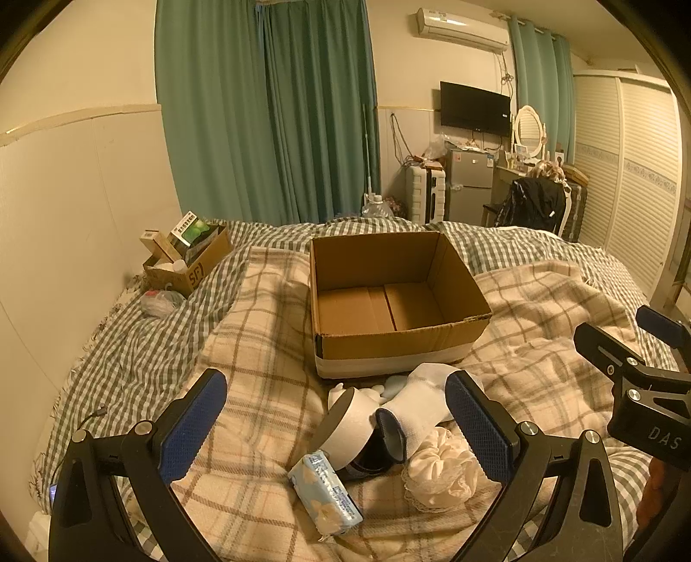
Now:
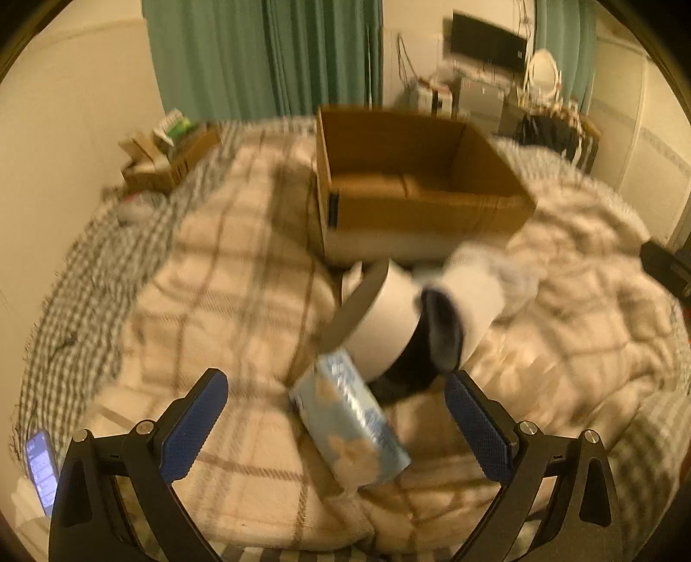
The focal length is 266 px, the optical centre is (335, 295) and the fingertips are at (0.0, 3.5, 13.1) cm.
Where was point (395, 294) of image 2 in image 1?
[358, 413]
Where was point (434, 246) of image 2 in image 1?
[403, 362]
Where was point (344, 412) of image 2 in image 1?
[319, 487]
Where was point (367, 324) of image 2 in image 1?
[337, 434]
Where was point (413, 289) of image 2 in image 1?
[373, 406]
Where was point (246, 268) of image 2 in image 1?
[256, 382]
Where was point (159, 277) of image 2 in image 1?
[187, 382]
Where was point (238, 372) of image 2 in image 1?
[252, 458]
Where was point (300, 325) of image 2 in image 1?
[297, 426]
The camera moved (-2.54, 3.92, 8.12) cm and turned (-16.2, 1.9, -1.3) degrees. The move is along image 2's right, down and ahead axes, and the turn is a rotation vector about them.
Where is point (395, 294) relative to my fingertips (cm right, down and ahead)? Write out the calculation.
Match in image 1: (358, 413)
Lens distortion: small
Corrected for the turn = (358, 413) rotated by (16.2, -1.9, 1.3) degrees = (346, 331)
Shift in x = 346 − 395 = -49 px
Pixels from centre = 346 − 335 = 11 px
Depth = (focal length × move right − pixels from centre × move ahead) / shift = (266 × (-2.54) − 11 × 8.12) / (-49) = (-675.64 − 89.32) / (-49) = -764.96 / (-49) = 15.6 cm
Right of the camera = (x − centre x) × depth / focal length = (395 − 335) × 15.6 / 266 = 3.5 cm
Down from the camera = (y − centre y) × depth / focal length = (294 − 295) × 15.6 / 266 = -0.1 cm
Offset = (right, down, depth) − fingertips = (3.5, -0.1, 15.6) − (0.0, 3.5, 13.1) = (3.5, -3.6, 2.5) cm
Between the fingers? no
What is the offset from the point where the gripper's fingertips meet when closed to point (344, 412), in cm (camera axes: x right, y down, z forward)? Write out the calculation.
Match in image 1: (319, 487)
Lens distortion: too large to triangulate
Depth ≈ 12.0 cm
Right of the camera ≈ 0.4 cm
Down from the camera ≈ 5.6 cm
Offset = (right, down, depth) − fingertips = (0.4, 5.6, 12.0) − (0.0, 3.5, 13.1) = (0.4, 2.1, -1.1) cm
Between the fingers? maybe
